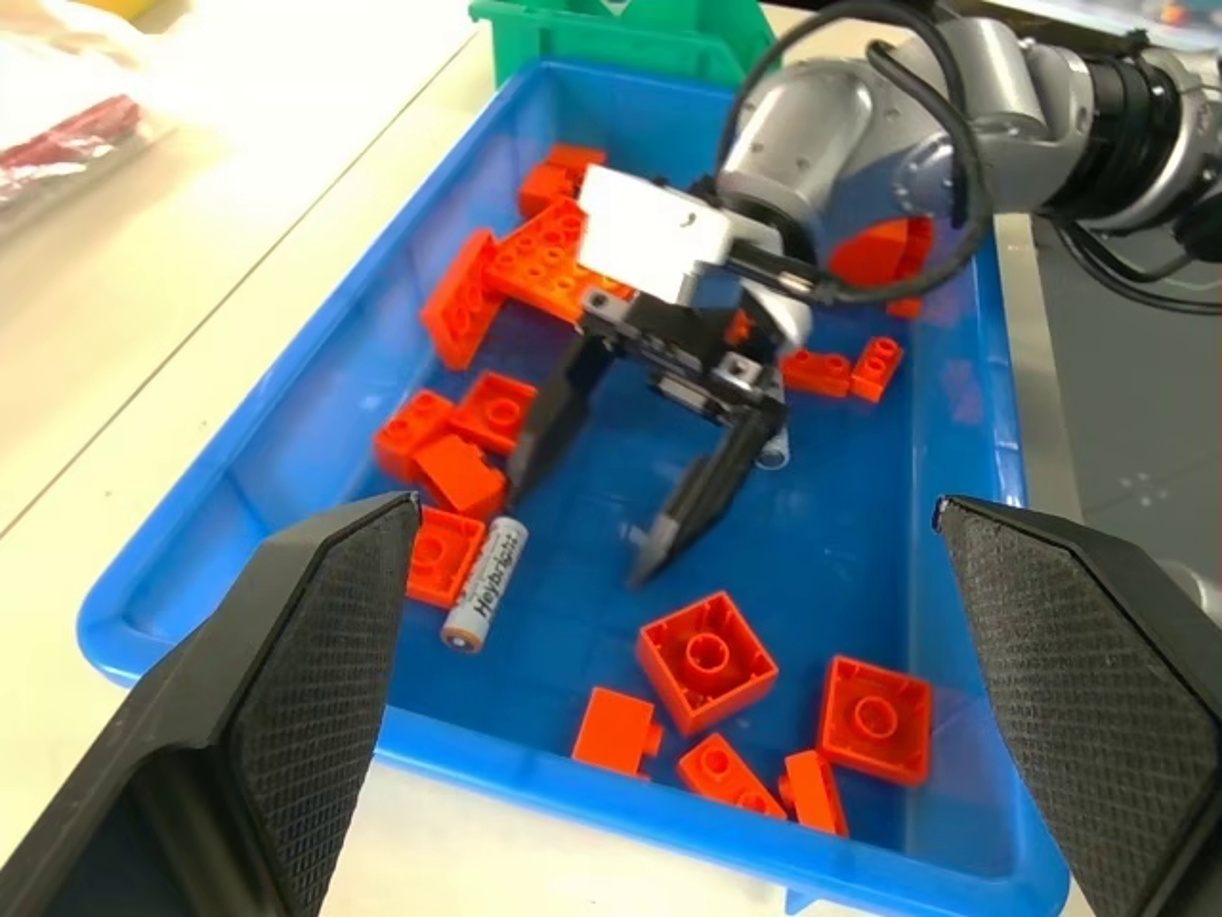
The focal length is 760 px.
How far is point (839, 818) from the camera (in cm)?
20.0
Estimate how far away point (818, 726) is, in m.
0.22
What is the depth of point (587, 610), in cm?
24.5
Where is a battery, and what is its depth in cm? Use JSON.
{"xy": [464, 631], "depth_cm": 22.5}
